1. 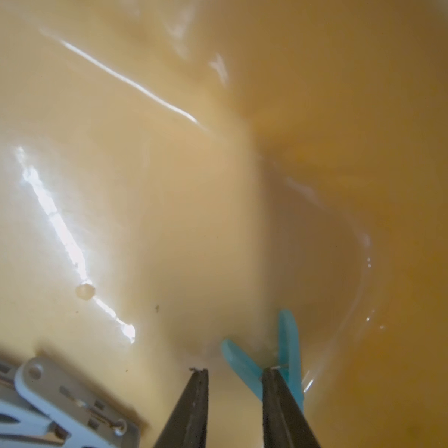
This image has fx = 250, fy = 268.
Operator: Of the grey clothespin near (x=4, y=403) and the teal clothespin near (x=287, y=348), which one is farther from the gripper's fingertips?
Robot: the grey clothespin
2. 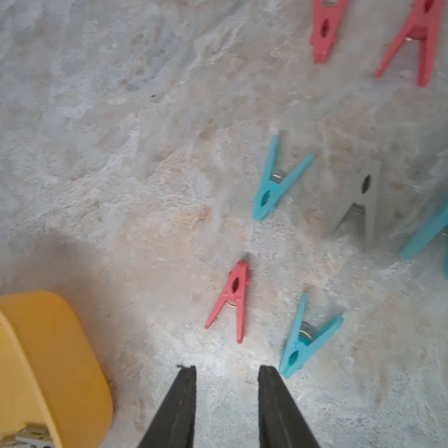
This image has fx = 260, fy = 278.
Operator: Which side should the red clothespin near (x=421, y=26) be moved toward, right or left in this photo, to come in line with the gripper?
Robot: left
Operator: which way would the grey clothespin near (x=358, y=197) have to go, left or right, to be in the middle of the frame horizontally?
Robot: left
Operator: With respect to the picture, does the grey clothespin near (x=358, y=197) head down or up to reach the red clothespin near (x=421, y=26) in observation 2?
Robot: up
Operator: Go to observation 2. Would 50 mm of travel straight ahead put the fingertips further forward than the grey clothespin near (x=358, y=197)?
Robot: no
